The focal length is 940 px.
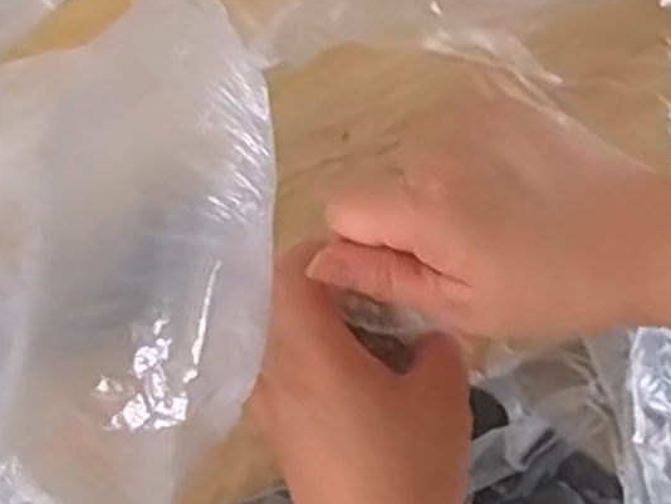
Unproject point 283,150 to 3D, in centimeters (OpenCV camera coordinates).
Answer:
(-2.8, -5.6, 51.3)

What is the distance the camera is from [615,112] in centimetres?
51.3

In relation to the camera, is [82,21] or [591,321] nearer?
[591,321]

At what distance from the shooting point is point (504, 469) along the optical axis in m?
0.415

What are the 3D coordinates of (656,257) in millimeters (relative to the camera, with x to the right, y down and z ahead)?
(103, 1, 315)

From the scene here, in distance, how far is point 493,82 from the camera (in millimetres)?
522

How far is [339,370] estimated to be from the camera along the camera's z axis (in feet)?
1.133

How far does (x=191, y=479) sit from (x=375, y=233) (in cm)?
16.5

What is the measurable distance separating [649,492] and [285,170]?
9.30 inches

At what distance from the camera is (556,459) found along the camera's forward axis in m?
0.431

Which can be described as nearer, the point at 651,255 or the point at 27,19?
the point at 651,255

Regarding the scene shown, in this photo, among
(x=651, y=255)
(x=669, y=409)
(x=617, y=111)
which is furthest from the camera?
(x=617, y=111)

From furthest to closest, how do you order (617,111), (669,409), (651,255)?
(617,111) → (669,409) → (651,255)

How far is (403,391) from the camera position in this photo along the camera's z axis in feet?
1.145

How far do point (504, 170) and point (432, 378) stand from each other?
0.084 m

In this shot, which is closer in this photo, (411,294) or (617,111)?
(411,294)

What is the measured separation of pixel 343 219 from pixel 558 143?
8.2cm

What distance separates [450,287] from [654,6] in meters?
0.263

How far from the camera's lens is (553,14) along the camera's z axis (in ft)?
1.660

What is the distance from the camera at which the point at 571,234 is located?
318mm

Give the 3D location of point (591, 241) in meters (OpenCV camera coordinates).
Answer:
(0.083, -0.004, 0.317)

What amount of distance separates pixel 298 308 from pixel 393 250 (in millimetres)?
43

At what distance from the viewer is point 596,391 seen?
44.7 cm
